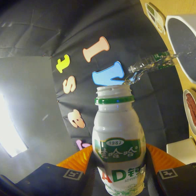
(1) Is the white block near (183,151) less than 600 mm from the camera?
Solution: Yes
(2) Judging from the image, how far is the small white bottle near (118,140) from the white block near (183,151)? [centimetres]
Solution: 39.3 cm
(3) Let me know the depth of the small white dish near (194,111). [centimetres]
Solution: 23.1 cm
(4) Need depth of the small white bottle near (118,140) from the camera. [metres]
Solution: 0.088 m
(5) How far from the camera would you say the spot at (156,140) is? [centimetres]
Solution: 66.5 cm
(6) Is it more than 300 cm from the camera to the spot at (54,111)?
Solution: No
